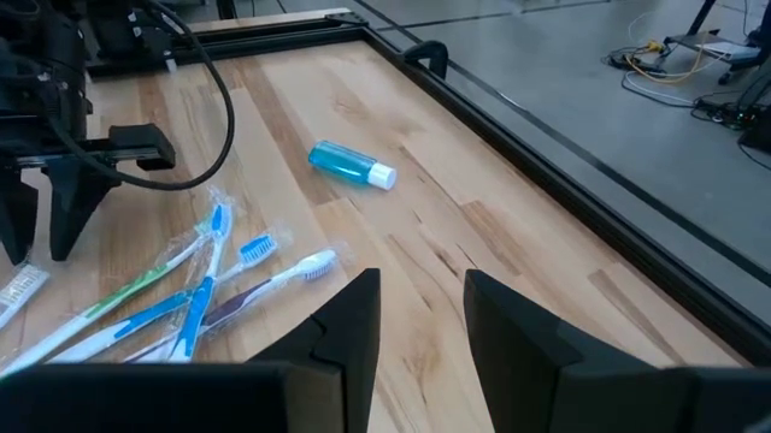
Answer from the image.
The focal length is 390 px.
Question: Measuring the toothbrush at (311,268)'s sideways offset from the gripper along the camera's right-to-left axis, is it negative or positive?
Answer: Positive.

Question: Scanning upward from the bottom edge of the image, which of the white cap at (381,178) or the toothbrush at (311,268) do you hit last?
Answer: The white cap.

